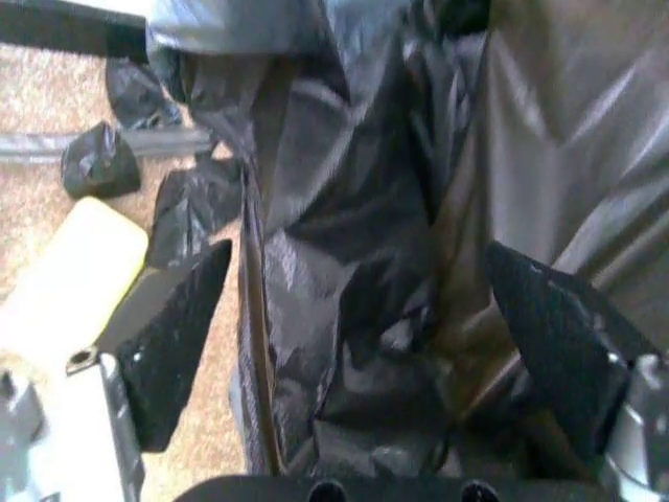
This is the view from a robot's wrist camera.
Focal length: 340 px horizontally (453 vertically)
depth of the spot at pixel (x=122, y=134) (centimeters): 34
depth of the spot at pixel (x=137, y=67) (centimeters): 38
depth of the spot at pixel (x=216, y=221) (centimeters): 37
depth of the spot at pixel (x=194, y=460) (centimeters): 32
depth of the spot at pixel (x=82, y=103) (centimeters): 36
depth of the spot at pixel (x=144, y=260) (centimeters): 33
